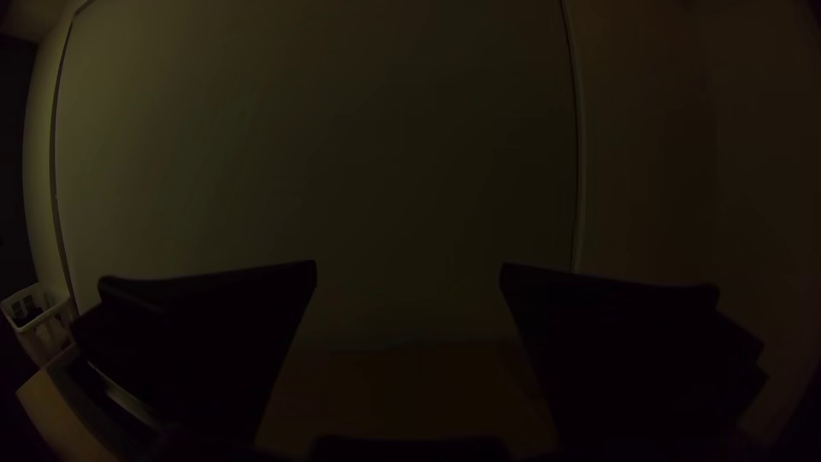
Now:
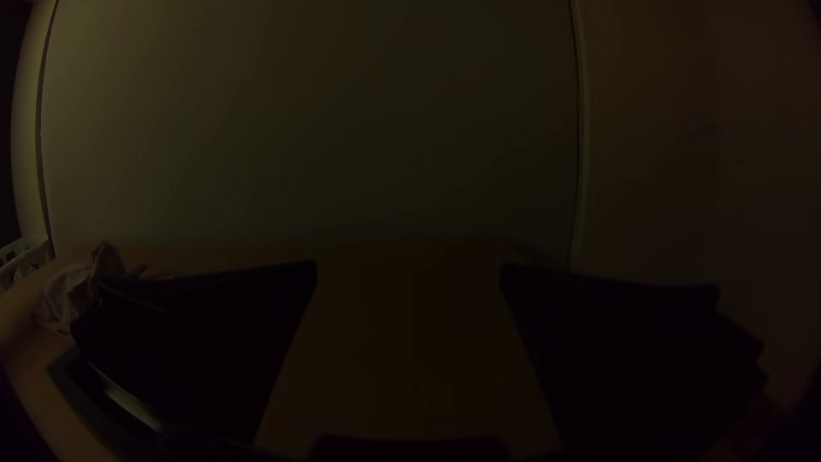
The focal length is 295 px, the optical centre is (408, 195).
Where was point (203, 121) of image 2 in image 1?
[230, 241]
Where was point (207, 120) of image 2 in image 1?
[234, 241]
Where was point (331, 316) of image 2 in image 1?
[363, 429]
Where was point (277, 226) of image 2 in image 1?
[305, 333]
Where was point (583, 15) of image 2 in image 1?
[588, 128]
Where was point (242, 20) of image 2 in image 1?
[257, 145]
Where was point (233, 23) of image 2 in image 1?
[248, 148]
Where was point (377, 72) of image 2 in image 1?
[390, 210]
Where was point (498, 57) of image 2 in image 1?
[502, 187]
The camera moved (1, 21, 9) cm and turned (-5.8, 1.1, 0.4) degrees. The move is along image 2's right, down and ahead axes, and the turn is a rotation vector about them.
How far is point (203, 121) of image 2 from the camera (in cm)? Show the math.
Same point in image 1: (230, 241)
Lens distortion: too large to triangulate
Depth by eye ~ 50.2 cm
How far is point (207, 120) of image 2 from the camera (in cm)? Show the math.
Same point in image 1: (234, 241)
Lens distortion: too large to triangulate
Depth by eye ~ 50.4 cm
